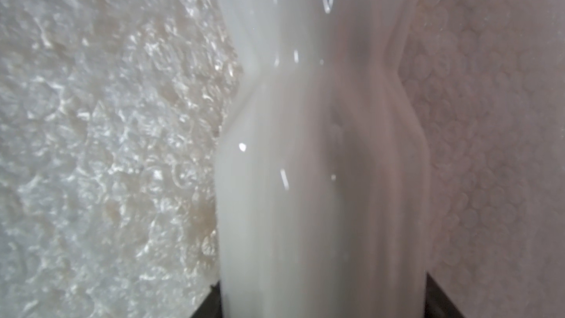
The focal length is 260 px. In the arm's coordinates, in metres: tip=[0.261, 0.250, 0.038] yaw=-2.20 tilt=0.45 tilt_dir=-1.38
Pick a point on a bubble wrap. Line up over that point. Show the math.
Bubble wrap: at (92, 76)
Going straight down, the gripper lands at: (306, 255)
Offset right in the image ~ -0.073 m
Offset up in the image ~ 0.071 m
Image right, in the arm's axes = (cos(yaw), sin(yaw)) = (cos(-2.20), sin(-2.20)) = (-0.589, -0.808)
Image up, in the arm's axes = (-sin(yaw), cos(yaw)) = (0.808, -0.589)
Move = offset right * image right + offset up * image up = -0.073 * (-0.589, -0.808) + 0.071 * (0.808, -0.589) = (0.100, 0.017) m
Target = tip + move = (0.261, 0.250) + (0.100, 0.017) = (0.361, 0.267) m
Length of the move = sqrt(0.100**2 + 0.017**2) = 0.101 m
Lined up already (within 0.02 m)? 0.101 >= 0.02, so no
